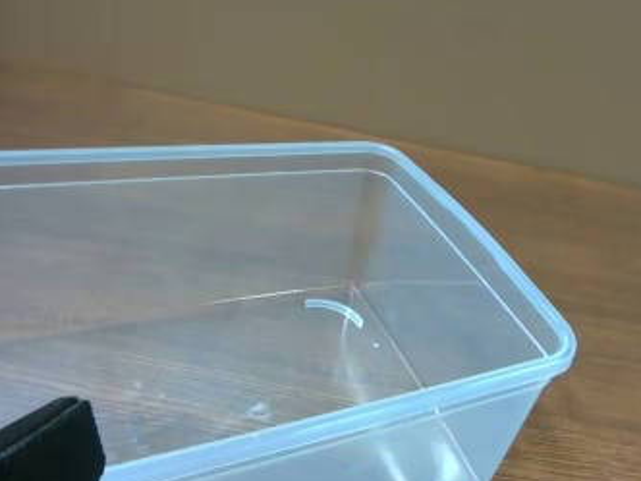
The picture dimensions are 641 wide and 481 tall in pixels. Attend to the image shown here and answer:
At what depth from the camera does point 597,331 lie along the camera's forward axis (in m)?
0.400

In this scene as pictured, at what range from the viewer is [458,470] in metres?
0.259

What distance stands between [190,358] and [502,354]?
0.167 metres

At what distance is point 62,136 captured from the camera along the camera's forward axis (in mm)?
538

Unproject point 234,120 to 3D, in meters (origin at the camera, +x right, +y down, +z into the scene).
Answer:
(-0.080, -0.114, 0.604)

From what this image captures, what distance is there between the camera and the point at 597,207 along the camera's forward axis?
55.3 cm

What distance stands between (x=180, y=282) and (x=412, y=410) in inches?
8.34

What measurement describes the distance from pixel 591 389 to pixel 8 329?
0.323 meters

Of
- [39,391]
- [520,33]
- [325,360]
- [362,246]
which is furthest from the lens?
[520,33]

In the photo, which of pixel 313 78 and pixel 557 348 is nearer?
pixel 557 348

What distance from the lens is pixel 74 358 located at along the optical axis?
339mm

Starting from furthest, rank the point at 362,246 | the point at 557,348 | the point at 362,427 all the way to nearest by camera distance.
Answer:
1. the point at 362,246
2. the point at 557,348
3. the point at 362,427

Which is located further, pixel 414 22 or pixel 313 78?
pixel 313 78

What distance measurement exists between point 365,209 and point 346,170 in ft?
0.105

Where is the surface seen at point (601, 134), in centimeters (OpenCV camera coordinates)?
(27.5, -10.4, 58.1)

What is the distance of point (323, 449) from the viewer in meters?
0.205

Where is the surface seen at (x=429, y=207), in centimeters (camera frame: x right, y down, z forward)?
(5.6, -1.7, 31.7)

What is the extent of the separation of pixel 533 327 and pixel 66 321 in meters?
0.249

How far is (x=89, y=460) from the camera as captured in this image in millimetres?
100

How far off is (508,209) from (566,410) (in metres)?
0.225

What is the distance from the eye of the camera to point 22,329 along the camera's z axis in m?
0.352

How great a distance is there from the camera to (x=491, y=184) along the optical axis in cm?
56.3

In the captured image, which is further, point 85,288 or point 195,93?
point 195,93
